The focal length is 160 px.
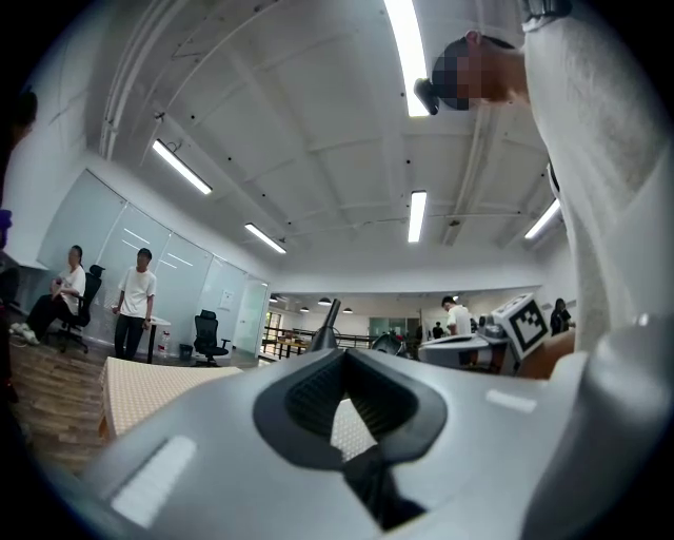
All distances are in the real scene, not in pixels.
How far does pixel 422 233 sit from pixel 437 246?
545 mm

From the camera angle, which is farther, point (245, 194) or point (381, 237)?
point (381, 237)

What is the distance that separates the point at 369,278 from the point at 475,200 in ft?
9.814

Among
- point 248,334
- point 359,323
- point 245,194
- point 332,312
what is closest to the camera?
point 332,312

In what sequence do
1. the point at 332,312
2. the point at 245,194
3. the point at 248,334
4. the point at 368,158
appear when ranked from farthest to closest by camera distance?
the point at 248,334
the point at 245,194
the point at 368,158
the point at 332,312

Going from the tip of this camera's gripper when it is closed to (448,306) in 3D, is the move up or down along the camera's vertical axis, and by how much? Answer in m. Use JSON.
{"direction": "down", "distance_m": 0.503}

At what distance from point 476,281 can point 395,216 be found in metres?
2.652

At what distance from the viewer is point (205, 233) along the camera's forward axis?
9.739 feet

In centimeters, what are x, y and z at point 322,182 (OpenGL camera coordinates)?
(-33.2, 167.4, -285.0)

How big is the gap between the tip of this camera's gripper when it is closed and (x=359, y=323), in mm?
5346

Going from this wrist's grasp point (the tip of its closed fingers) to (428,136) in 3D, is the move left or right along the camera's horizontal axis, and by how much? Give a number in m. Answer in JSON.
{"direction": "right", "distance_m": 1.316}

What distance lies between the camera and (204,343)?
2.312m

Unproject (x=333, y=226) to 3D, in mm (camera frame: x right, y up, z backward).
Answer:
(-176, 1154, -4165)

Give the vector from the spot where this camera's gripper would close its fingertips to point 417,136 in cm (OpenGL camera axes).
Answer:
(115.7, 204.8, -172.5)

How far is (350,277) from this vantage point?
4.332m

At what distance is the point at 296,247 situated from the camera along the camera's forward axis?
4858 mm

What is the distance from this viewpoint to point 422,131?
171.0cm

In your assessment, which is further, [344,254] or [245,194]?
[344,254]

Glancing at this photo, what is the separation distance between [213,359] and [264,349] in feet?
9.113

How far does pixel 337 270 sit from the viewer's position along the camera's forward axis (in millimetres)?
4518

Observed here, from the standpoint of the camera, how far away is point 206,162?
2.189 meters

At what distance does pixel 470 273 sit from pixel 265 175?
524.9cm

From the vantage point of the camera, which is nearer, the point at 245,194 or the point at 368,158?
the point at 368,158

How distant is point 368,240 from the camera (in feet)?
14.904

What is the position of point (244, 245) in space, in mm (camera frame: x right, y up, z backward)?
(-2657, 674, -4037)

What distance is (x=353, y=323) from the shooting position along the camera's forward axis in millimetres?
5147

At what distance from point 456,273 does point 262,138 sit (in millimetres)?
5030
